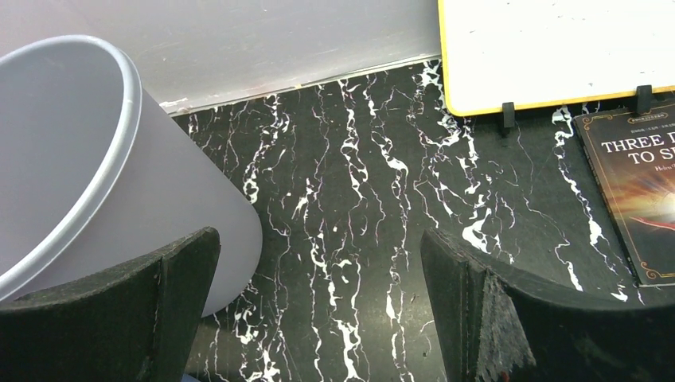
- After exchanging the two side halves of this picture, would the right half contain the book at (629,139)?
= no
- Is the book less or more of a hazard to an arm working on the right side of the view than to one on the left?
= more
